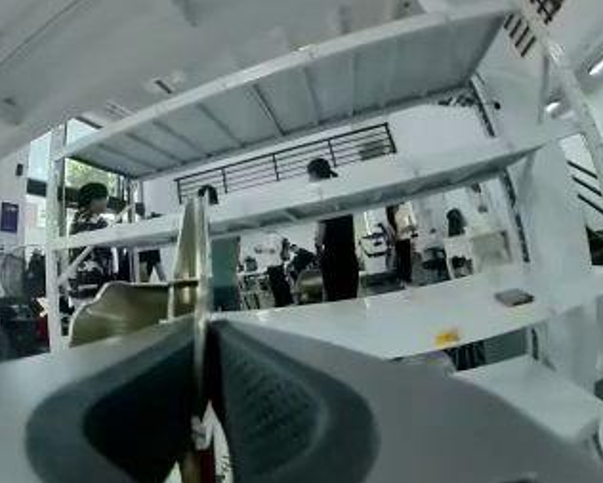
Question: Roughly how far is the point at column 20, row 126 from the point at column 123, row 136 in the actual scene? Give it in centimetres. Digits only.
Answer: 201.9

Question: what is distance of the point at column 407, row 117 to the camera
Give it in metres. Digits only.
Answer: 5.865

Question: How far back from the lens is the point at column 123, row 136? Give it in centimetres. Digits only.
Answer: 98.3

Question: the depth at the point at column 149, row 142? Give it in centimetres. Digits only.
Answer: 112.6

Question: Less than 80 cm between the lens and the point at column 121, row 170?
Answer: Nope.

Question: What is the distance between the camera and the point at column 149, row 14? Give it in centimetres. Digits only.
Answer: 131.5

